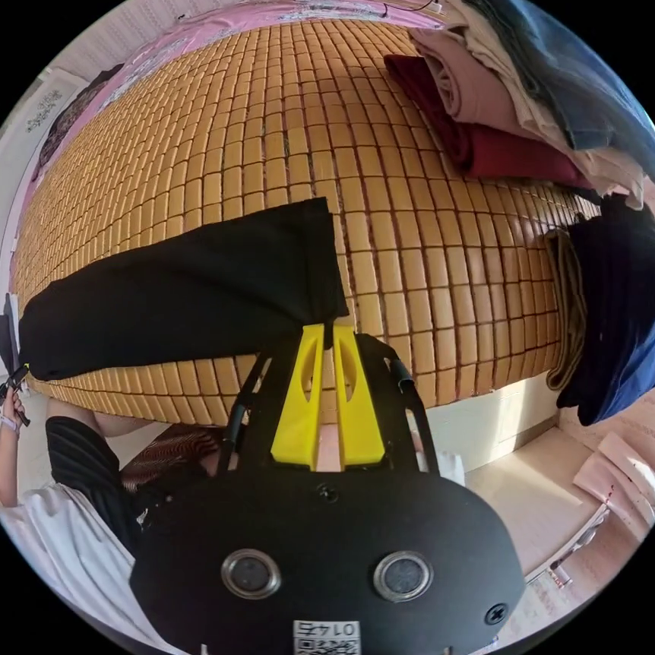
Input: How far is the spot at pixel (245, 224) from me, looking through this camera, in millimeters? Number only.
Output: 183
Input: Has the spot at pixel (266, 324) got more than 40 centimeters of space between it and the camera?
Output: No.
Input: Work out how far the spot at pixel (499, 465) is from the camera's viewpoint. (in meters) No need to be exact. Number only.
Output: 0.76
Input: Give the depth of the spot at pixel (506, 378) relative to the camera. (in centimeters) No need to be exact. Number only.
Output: 19
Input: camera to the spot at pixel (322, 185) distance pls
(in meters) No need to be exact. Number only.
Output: 0.18
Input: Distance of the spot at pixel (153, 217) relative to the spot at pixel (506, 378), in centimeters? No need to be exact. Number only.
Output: 47
